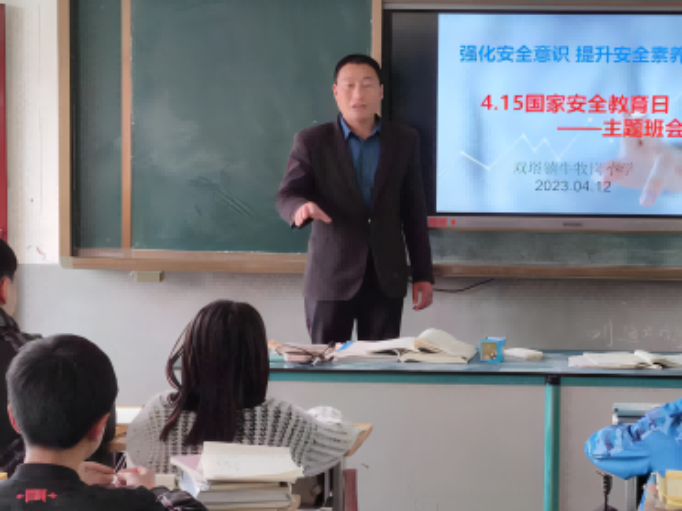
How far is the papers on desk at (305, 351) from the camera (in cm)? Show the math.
Endpoints: (268, 347), (333, 352)
Real size ≈ 19.4 cm
Apparent size = √((333 - 268)² + (352 - 347)²) = 65 px
Focal length ≈ 1060 px
Distance = focal length · real size / apparent size = 1060 · 19.4 / 65 = 316.4 cm
